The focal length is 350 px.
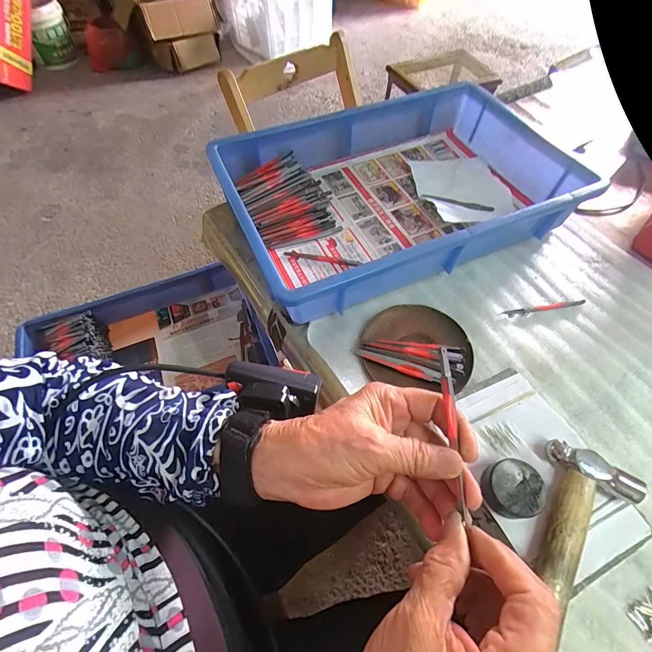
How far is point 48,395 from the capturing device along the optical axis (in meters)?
0.240

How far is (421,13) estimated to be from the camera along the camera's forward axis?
2.121 metres

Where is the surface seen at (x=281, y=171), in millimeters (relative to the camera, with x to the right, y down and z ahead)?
(-63, -221, 497)

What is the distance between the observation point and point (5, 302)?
1108 mm

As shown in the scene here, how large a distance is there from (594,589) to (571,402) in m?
0.156

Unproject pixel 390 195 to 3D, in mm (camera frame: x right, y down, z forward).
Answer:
(95, -193, 513)

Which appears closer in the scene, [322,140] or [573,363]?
[573,363]

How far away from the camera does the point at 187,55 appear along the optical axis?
1511 mm

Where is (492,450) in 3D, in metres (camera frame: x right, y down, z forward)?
(0.131, 0.098, 0.274)

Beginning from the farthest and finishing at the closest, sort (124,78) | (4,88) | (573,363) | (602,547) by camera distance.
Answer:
(124,78), (4,88), (573,363), (602,547)

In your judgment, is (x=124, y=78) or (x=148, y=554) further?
(x=124, y=78)

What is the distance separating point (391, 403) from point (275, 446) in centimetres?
7.8

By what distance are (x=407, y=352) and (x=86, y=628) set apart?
30.2 centimetres

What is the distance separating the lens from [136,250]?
47.30 inches

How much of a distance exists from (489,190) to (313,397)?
43.8cm

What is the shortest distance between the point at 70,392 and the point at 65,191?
1489 mm

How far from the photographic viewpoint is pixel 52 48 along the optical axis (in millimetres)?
1702

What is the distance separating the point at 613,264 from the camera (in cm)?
45.2

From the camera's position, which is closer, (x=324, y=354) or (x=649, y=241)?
(x=324, y=354)

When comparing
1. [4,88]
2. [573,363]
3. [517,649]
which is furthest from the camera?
[4,88]

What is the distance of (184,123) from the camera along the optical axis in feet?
4.991

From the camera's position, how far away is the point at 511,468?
0.249 metres

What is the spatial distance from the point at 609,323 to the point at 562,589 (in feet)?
0.995
